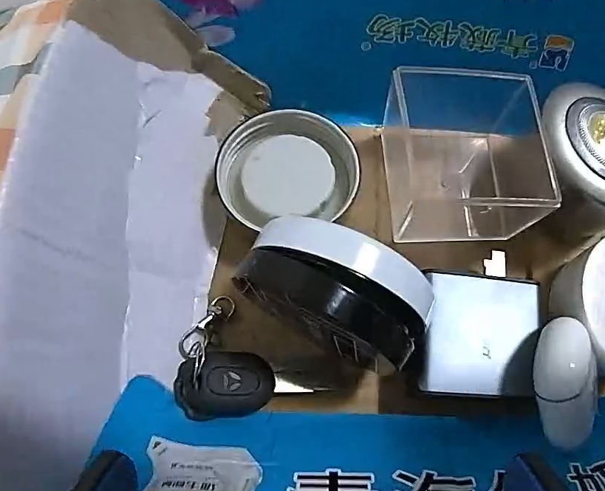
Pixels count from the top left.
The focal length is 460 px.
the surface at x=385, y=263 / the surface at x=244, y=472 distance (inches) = 3.7
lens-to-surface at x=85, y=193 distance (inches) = 6.3
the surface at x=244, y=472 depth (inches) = 6.1
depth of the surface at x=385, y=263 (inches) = 6.0
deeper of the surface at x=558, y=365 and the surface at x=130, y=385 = surface at x=130, y=385
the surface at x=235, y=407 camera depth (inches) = 7.3
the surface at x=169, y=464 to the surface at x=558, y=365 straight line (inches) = 6.2
